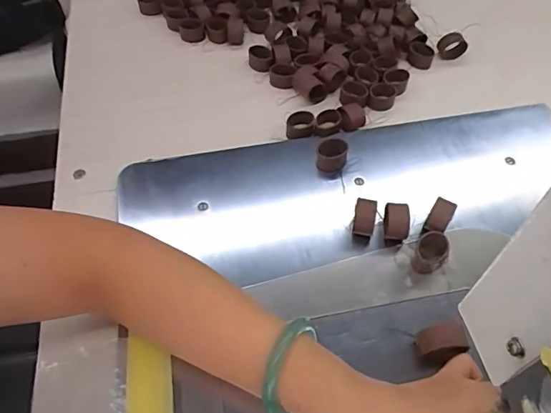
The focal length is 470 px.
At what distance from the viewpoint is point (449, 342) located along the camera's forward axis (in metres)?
0.331

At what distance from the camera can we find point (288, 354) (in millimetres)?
306

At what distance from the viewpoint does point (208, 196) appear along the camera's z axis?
45.8 centimetres

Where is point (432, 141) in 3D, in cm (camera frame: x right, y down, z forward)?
(16.2, -6.8, 48.8)

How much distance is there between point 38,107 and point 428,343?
577 mm

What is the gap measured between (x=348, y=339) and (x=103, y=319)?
197 millimetres

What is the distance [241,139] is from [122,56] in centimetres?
21.4

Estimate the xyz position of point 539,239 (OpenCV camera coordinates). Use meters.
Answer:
(0.097, 0.012, 0.174)

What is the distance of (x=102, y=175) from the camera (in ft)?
1.515

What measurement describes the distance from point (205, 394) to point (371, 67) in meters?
0.390

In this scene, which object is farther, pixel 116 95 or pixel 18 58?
pixel 18 58

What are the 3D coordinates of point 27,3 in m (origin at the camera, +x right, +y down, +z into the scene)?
(-0.327, -0.268, 0.623)

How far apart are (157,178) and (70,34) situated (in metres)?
0.289

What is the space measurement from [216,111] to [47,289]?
0.282 meters

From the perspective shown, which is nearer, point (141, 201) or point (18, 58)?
point (141, 201)

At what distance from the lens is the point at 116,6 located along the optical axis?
0.624 m

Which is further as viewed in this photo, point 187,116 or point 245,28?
point 245,28

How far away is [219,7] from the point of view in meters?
0.587

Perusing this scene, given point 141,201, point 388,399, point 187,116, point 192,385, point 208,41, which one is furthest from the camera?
point 208,41

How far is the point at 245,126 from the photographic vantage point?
1.630 feet

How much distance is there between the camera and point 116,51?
0.583m

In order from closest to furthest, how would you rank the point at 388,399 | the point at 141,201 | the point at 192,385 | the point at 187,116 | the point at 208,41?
the point at 388,399, the point at 192,385, the point at 141,201, the point at 187,116, the point at 208,41

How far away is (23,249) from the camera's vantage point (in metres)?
0.282
